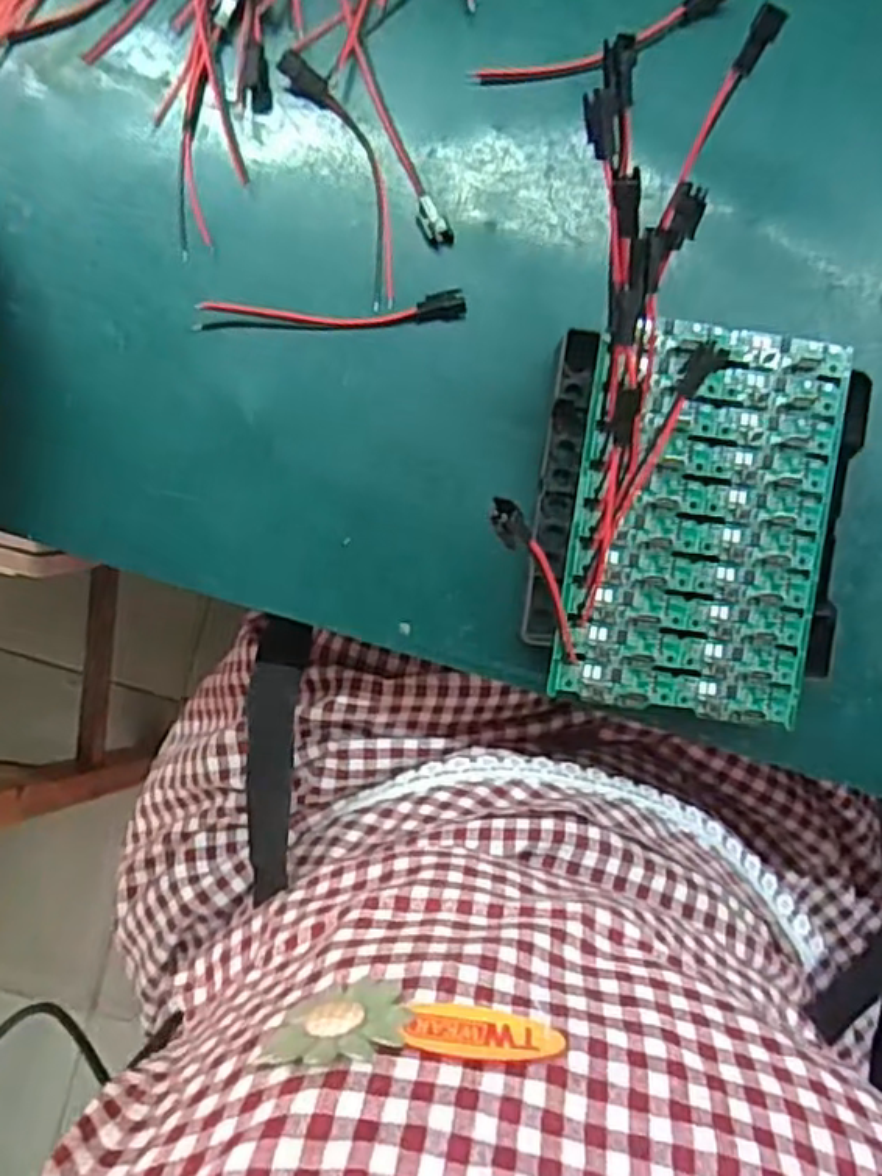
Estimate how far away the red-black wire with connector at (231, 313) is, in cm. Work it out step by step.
Edges: (198, 311), (465, 298)
Real size ≈ 10.1 cm
Size in pixels = √((465 - 198)² + (311 - 298)²) = 267 px
Focal length ≈ 920 px
Depth = focal length · real size / size in pixels = 920 · 10.1 / 267 = 34.8 cm
